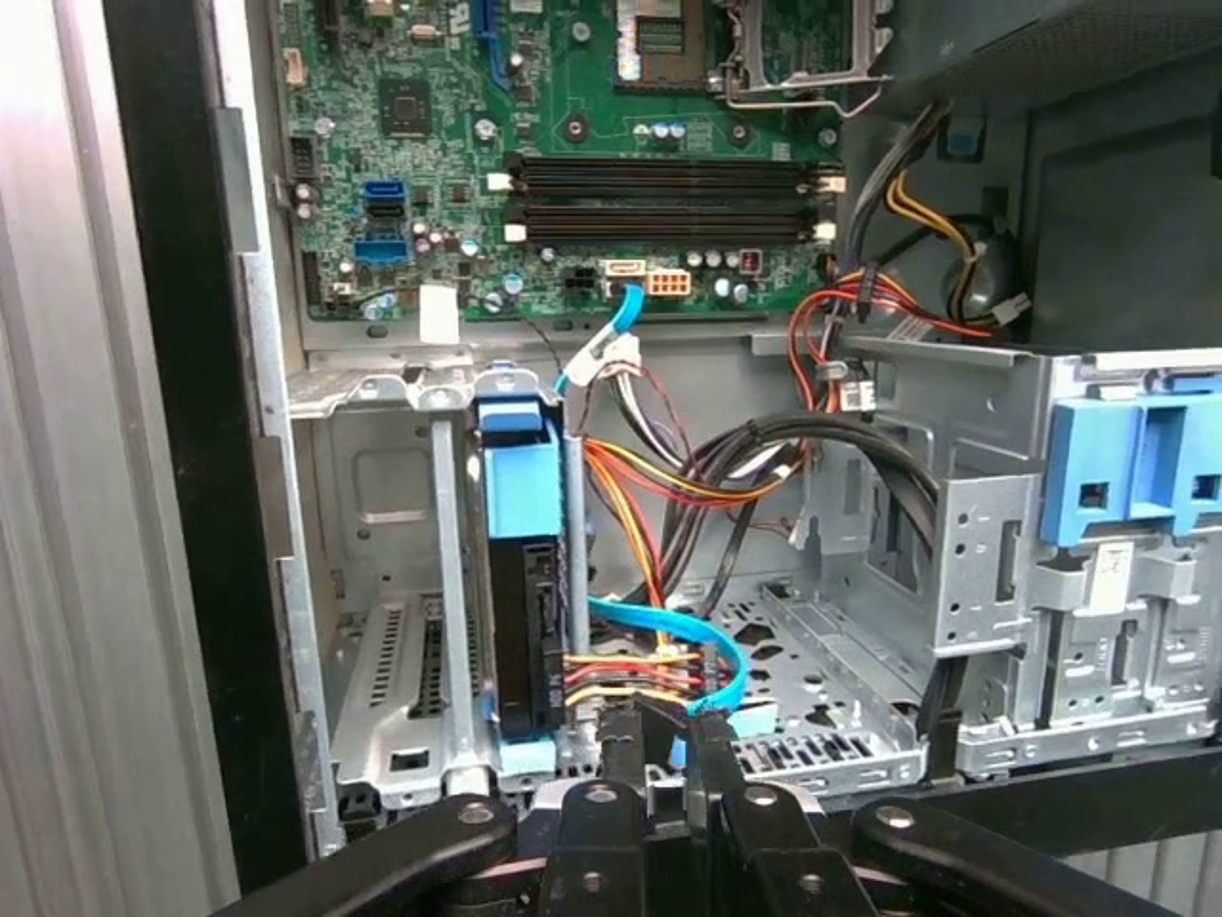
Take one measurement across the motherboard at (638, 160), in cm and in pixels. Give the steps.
Physical size ≈ 24.5 cm
Opposite edges: (287, 160), (839, 160)
Apparent size = 839 - 287 = 552 px
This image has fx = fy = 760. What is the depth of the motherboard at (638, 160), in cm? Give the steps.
Distance from the camera = focal length · physical size / apparent size = 760 · 24.5 / 552 = 33.7 cm
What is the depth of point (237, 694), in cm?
19.5
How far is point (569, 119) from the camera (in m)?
0.33
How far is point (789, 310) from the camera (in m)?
0.37
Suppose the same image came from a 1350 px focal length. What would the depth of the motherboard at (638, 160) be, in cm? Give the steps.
Distance from the camera = focal length · physical size / apparent size = 1350 · 24.5 / 552 = 59.9 cm
